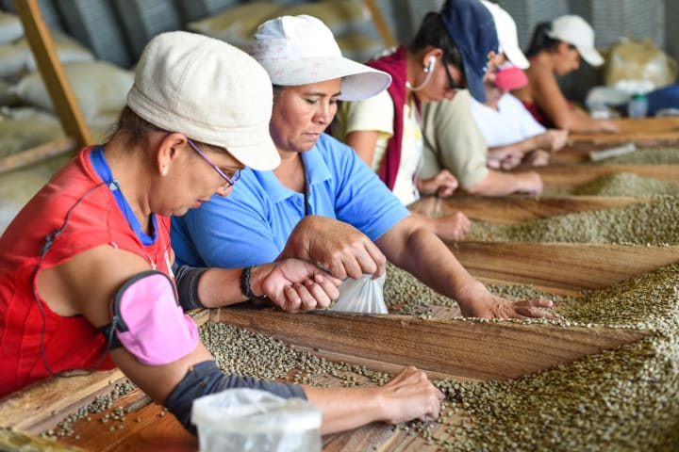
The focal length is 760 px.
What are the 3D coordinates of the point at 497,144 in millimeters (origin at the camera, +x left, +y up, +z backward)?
(-922, 476, -4430)

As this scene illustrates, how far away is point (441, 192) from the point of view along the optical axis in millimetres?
3506

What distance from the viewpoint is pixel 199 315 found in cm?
194

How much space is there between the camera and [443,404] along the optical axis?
1.58 metres

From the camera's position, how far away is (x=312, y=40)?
6.76ft

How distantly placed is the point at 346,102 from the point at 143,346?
6.07 ft

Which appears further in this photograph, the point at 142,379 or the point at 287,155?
the point at 287,155

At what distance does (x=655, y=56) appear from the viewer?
18.2 feet

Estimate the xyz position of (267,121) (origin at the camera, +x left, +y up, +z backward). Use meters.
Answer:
(0.14, 0.20, -1.44)

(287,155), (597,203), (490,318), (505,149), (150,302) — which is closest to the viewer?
(150,302)

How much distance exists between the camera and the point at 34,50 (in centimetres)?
389

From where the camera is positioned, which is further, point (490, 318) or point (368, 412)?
point (490, 318)

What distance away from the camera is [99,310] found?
1261 mm

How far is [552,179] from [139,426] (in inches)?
113

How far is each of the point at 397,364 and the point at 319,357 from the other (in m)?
0.20

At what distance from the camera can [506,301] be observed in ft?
6.17

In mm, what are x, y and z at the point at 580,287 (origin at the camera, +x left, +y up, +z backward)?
(-733, -188, -2307)

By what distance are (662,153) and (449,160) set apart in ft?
4.29

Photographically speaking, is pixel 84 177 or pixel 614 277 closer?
pixel 84 177

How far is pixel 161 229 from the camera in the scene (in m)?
1.61

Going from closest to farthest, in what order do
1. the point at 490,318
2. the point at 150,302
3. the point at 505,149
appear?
1. the point at 150,302
2. the point at 490,318
3. the point at 505,149

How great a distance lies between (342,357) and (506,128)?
2937 millimetres

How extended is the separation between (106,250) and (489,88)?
3253 millimetres
